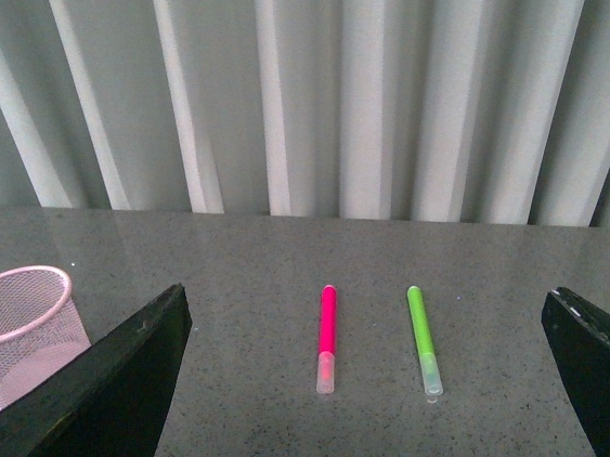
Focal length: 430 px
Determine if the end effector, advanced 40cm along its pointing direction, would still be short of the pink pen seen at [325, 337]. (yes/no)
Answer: no
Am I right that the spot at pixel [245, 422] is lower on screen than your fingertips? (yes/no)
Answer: yes
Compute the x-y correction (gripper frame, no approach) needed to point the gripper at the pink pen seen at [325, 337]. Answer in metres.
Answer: left: 0.007m, down: 0.259m
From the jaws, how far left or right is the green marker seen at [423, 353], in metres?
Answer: right: 0.086m
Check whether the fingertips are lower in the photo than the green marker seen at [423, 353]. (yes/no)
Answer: no
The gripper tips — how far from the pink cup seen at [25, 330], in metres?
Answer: 0.299m
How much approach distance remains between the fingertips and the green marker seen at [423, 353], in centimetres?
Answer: 20.8cm
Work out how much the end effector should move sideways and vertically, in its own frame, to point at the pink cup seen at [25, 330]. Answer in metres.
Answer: left: 0.215m, down: 0.156m
